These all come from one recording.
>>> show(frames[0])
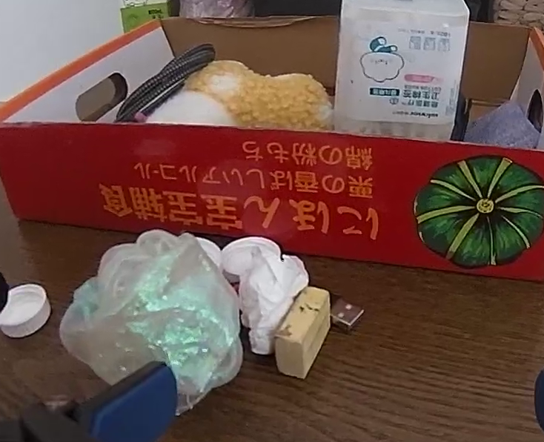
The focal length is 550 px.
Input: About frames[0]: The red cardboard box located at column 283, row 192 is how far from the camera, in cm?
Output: It's 25.6 cm away.
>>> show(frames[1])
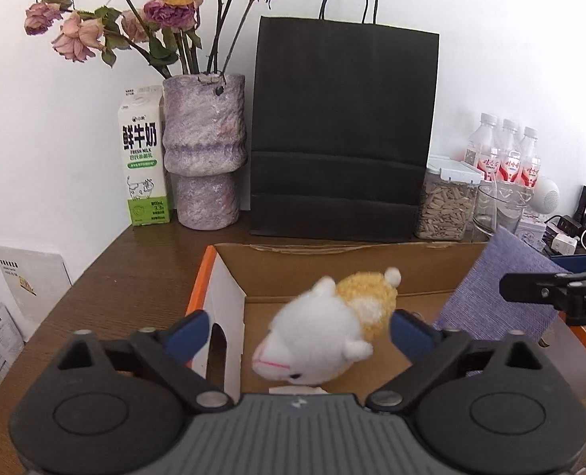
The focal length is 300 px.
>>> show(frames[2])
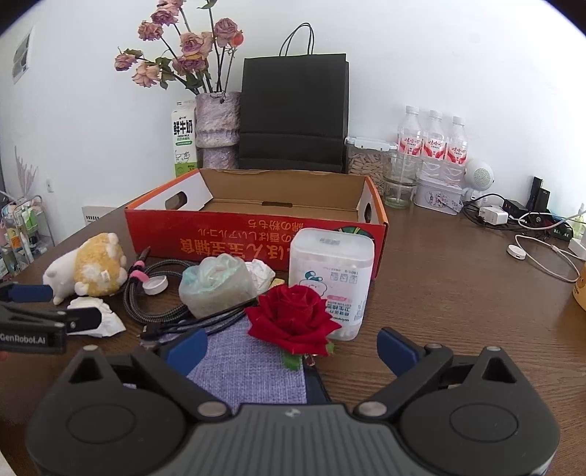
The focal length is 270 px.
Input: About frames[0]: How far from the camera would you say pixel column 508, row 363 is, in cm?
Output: That's 20.3 cm.
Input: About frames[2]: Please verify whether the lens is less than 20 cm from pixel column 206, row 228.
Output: no
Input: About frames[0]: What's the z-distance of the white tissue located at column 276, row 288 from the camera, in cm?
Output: That's 20.8 cm.
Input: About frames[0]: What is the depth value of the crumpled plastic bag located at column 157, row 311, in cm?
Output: It's roughly 18.0 cm from the lens.
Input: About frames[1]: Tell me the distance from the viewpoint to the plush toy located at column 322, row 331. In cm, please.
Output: Estimated at 17.6 cm.
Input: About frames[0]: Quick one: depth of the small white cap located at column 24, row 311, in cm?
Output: Its depth is about 24.9 cm.
